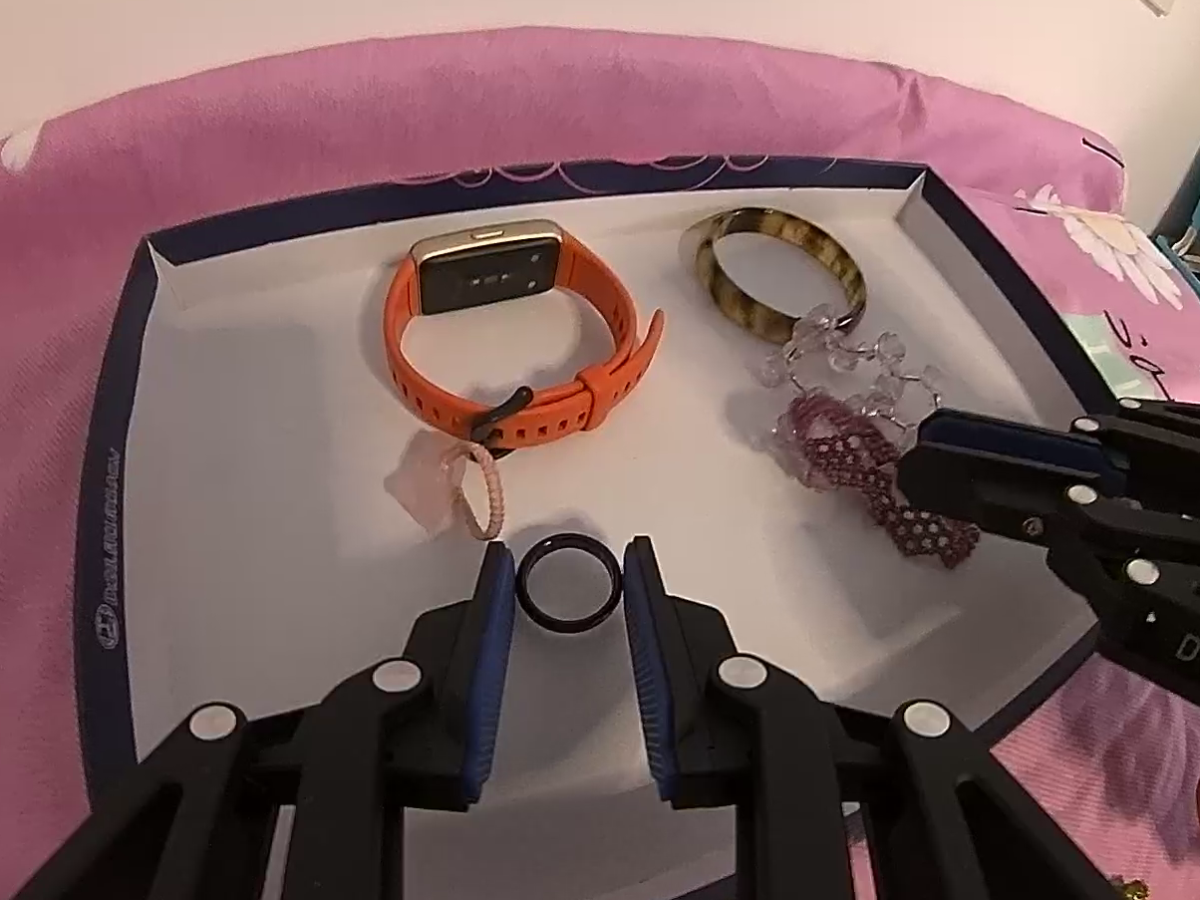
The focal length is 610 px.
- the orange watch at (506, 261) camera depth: 0.165 m
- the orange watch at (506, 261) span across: 0.067 m
